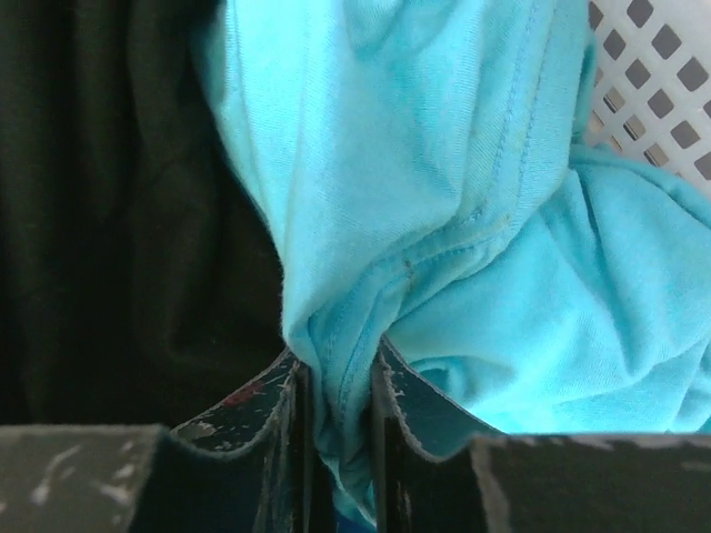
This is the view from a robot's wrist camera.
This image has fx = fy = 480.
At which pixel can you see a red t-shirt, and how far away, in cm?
The camera can't see the red t-shirt from here.
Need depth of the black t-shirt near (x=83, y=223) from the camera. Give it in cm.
14.3 cm
